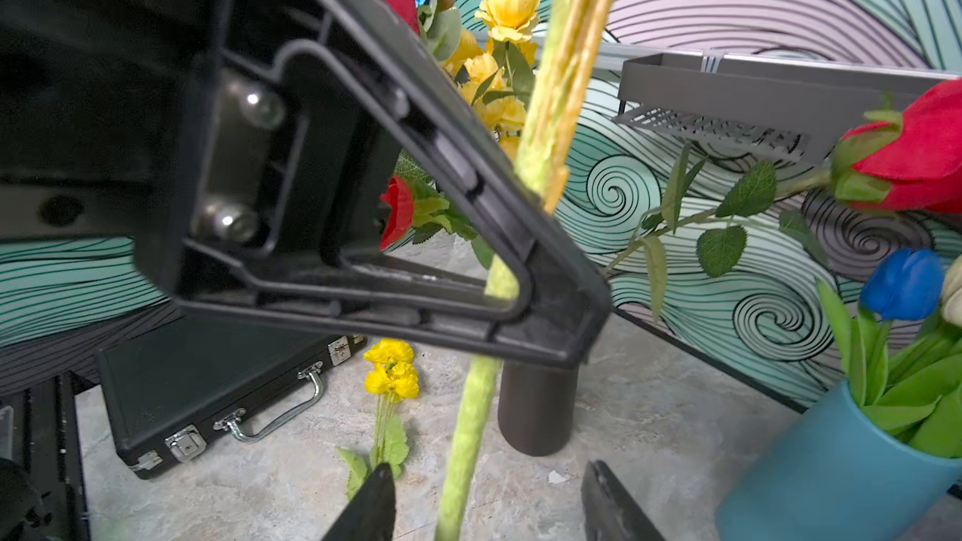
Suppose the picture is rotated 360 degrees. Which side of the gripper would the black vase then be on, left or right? right
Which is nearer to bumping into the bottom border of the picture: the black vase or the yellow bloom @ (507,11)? the black vase
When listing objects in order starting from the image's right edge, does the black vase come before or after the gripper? before
